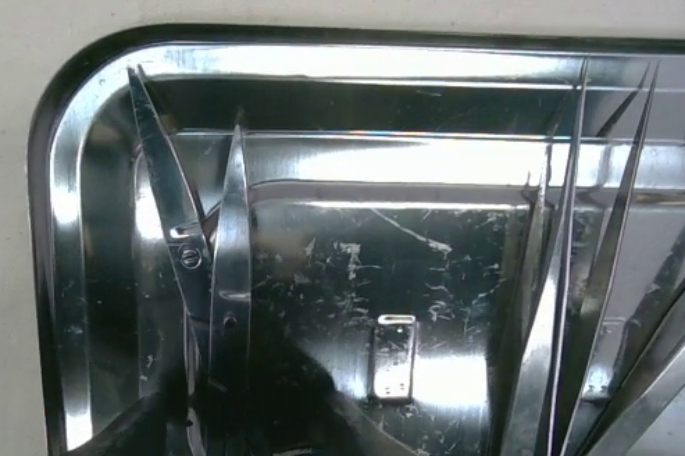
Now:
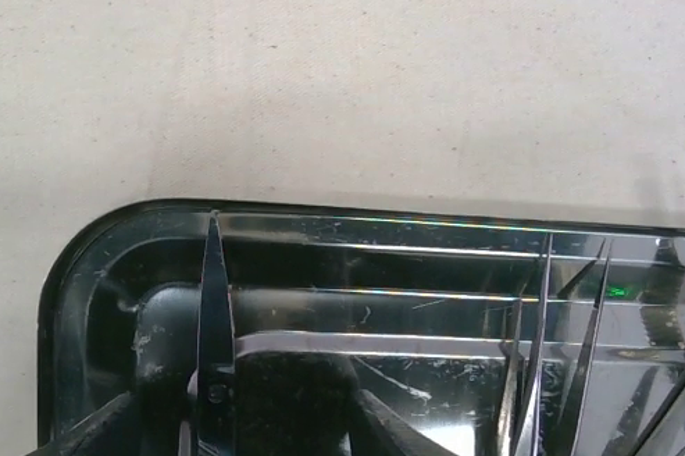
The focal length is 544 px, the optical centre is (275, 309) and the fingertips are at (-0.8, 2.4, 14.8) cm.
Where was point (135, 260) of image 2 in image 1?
[128, 105]
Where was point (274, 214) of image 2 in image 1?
[277, 45]
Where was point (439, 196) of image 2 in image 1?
[463, 21]
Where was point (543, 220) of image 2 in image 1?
[581, 37]
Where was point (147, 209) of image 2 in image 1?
[139, 44]
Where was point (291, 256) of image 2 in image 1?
[296, 94]
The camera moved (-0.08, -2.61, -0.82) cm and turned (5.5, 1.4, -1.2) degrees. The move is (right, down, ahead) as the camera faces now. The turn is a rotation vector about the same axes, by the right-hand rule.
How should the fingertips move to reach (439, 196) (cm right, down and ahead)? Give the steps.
Match in image 1: (463, 21)
Lens distortion: small
With the camera's turn undone = (463, 21) rotated by (-5.5, -1.4, 1.2) degrees = (446, 90)
Shift in y = 90 - 196 = -106 px
Pixels from centre = 90 - 309 = -219 px
Depth = (focal length · move down - pixels from centre · move ahead) / shift = (544 · (-2.61) - (-219) · (-0.82)) / (-106) = (-1419.84 - 179.58) / (-106) = -1599.42 / (-106) = 15.1 cm
Right of the camera = (x - centre x) · depth / focal length = (439 - 275) · 15.1 / 544 = 4.6 cm
Down from the camera = (y - centre y) · depth / focal length = (196 - 309) · 15.1 / 544 = -3.1 cm
From the fingertips = (right, down, depth) - fingertips = (4.6, -3.1, 15.1) - (-0.8, 2.4, 14.8) = (5.4, -5.5, 0.3) cm
Between the fingers? no
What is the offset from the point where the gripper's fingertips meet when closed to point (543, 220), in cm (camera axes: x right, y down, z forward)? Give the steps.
Match in image 1: (581, 37)
Lens distortion: small
With the camera's turn undone = (581, 37) rotated by (-5.5, -1.4, 1.2) degrees = (557, 108)
Shift in y = 108 - 220 = -112 px
Pixels from centre = 108 - 309 = -201 px
Depth = (focal length · move down - pixels from centre · move ahead) / shift = (544 · (-2.61) - (-201) · (-0.82)) / (-112) = (-1419.84 - 164.82) / (-112) = -1584.66 / (-112) = 14.1 cm
Right of the camera = (x - centre x) · depth / focal length = (543 - 275) · 14.1 / 544 = 6.9 cm
Down from the camera = (y - centre y) · depth / focal length = (220 - 309) · 14.1 / 544 = -2.3 cm
From the fingertips = (right, down, depth) - fingertips = (6.9, -2.3, 14.1) - (-0.8, 2.4, 14.8) = (7.7, -4.7, -0.7) cm
Between the fingers? no
